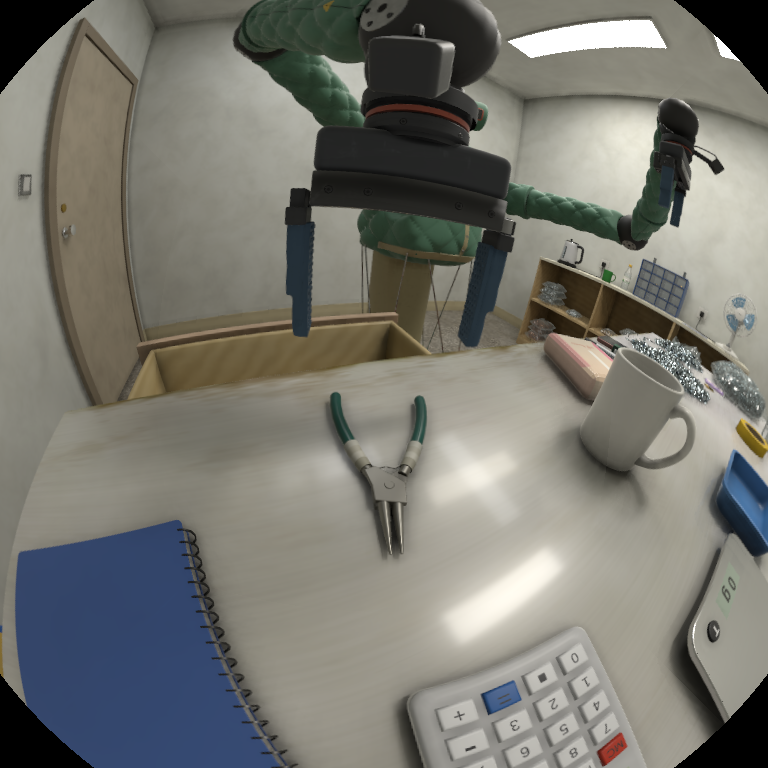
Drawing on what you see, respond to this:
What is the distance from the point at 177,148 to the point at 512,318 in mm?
3490

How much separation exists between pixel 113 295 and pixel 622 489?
2.228m

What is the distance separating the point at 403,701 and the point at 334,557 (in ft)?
0.287

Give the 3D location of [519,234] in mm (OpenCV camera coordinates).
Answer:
(1447, -1596, 2580)

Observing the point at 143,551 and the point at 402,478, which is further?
the point at 402,478

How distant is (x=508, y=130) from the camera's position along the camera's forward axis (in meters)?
2.021

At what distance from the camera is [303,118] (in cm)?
144.3

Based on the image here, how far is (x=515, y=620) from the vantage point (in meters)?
0.108

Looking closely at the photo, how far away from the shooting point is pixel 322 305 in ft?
7.893

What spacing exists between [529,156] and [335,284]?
8.172 ft

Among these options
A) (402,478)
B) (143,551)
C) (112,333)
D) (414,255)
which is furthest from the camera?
(112,333)

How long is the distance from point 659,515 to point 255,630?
317mm

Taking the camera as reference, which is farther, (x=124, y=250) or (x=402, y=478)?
(x=124, y=250)

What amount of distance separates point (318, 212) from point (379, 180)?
2256mm

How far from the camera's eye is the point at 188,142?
46.78 inches

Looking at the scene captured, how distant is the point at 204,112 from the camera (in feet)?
3.603

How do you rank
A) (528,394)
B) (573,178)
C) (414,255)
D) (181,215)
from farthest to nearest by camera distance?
(573,178) > (181,215) > (414,255) > (528,394)

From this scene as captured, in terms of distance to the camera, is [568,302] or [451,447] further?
[568,302]

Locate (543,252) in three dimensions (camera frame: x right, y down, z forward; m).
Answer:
(1.586, -1.308, 2.379)

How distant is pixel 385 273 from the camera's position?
1.089m

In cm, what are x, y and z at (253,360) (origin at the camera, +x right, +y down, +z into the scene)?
(-22.8, -4.1, 47.1)

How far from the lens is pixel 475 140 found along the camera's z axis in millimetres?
2007

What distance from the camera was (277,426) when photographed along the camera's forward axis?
0.218 meters
